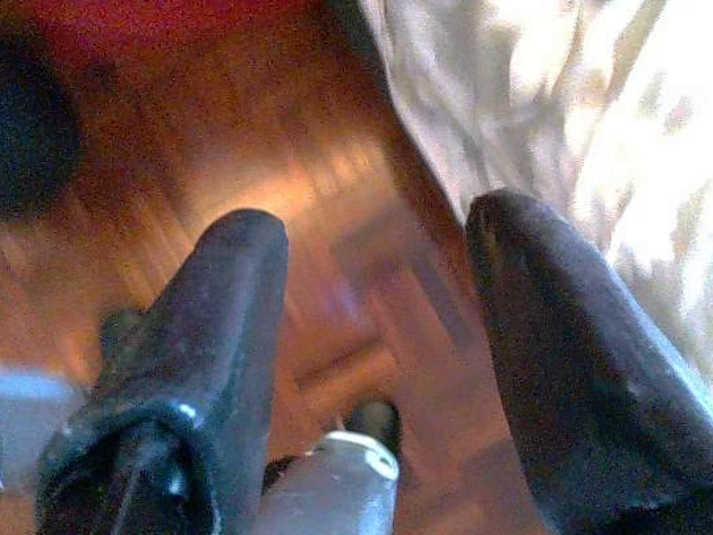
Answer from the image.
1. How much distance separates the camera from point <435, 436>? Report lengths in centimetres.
~68 cm
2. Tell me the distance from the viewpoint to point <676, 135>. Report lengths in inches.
~11 in
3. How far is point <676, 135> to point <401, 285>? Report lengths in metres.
~0.44 m
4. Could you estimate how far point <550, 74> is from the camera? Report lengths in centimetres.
~29 cm
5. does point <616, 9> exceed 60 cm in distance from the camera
no
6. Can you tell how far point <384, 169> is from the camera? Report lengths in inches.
~27 in
